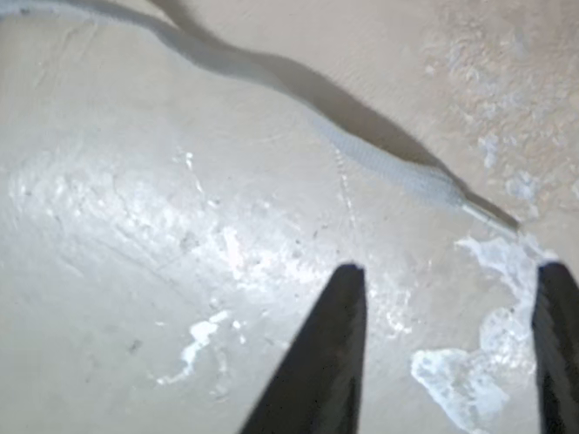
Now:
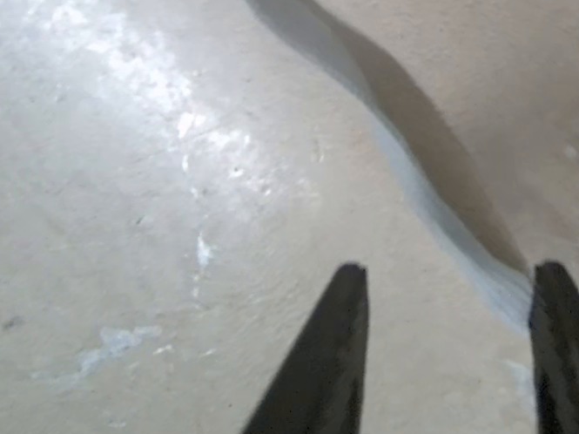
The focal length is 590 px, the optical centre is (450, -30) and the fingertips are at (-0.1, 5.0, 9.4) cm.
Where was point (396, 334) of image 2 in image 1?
[376, 251]
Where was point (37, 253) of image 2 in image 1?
[134, 287]
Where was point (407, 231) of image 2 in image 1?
[351, 171]
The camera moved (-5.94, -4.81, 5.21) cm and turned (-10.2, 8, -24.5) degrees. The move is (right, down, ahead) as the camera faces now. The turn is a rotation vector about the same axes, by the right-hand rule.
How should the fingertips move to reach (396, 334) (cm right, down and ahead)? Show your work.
In image 1: (376, 251)
Lens distortion: small
Without the rotation = (376, 251) rotated by (10.2, -8, 24.5) degrees = (212, 72)
Parallax in y = 72 - 334 = -262 px
Pixels from centre = 72 - (-30) = 102 px
Depth = (focal length * move down - pixels from centre * move ahead) / parallax = (590 * (-4.81) - 102 * 5.21) / (-262) = (-2837.9 - 531.42) / (-262) = -3369.32 / (-262) = 12.9 cm
Right of the camera ~ -1.2 cm
Down from the camera ~ 7.4 cm
From the fingertips = (right, down, depth) - fingertips = (-1.2, 7.4, 12.9) - (-0.1, 5.0, 9.4) = (-1.1, 2.4, 3.5) cm
Between the fingers? no
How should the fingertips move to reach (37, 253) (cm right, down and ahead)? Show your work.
In image 1: (134, 287)
Lens distortion: small
Without the rotation = (134, 287) rotated by (10.2, -8, 24.5) degrees = (-46, 11)
Parallax in y = 11 - 253 = -242 px
Pixels from centre = 11 - (-30) = 41 px
Depth = (focal length * move down - pixels from centre * move ahead) / parallax = (590 * (-4.81) - 41 * 5.21) / (-242) = (-2837.9 - 213.61) / (-242) = -3051.51 / (-242) = 12.6 cm
Right of the camera ~ -8.8 cm
Down from the camera ~ 5.7 cm
From the fingertips = (right, down, depth) - fingertips = (-8.8, 5.7, 12.6) - (-0.1, 5.0, 9.4) = (-8.7, 0.7, 3.2) cm
Between the fingers? no
